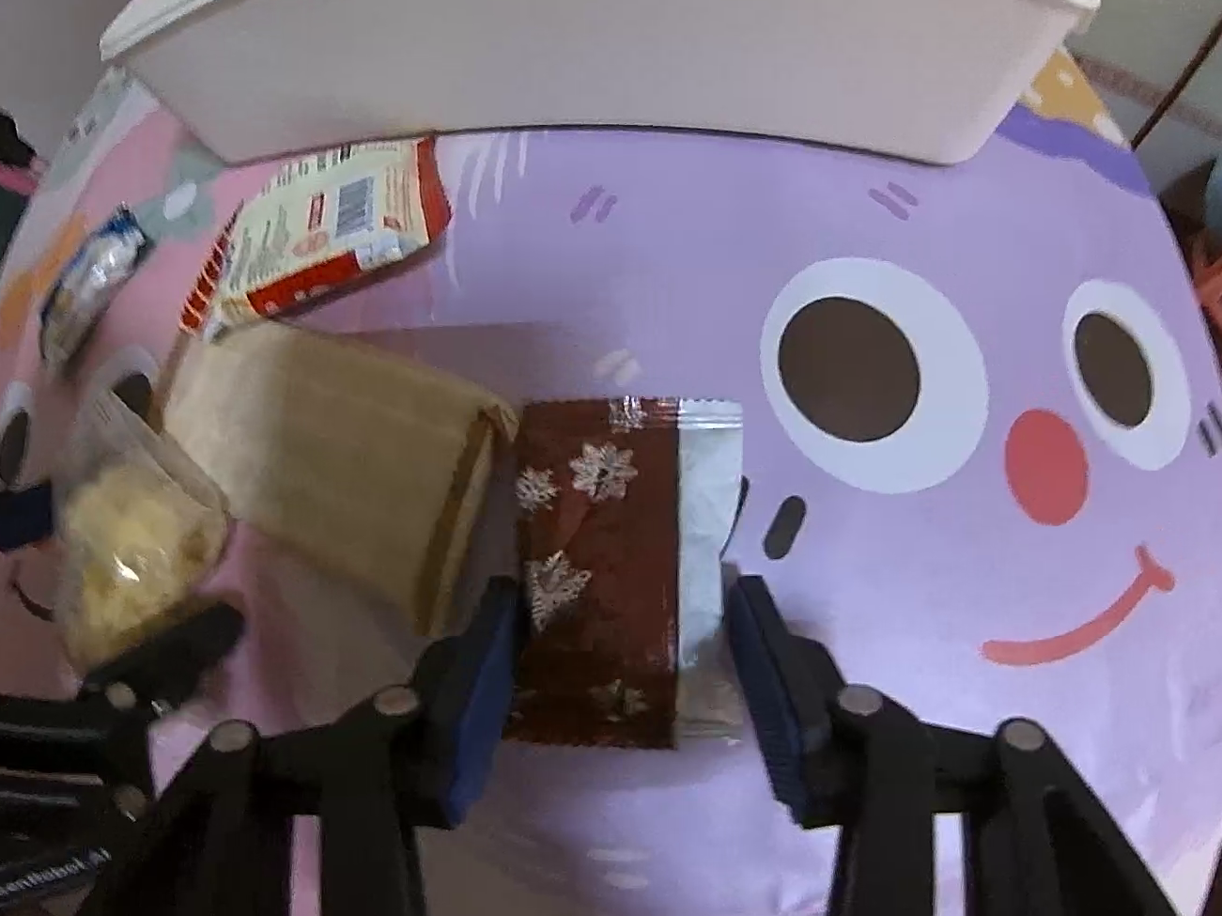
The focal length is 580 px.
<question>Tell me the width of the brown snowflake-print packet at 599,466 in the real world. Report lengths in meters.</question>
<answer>0.032m</answer>
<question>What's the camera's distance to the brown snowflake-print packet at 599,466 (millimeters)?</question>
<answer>122mm</answer>
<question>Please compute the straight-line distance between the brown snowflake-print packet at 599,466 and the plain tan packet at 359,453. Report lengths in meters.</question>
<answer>0.059m</answer>
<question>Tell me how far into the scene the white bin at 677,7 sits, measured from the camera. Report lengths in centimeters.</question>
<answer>11.2cm</answer>
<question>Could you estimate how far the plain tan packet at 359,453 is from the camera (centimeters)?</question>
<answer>12.8cm</answer>
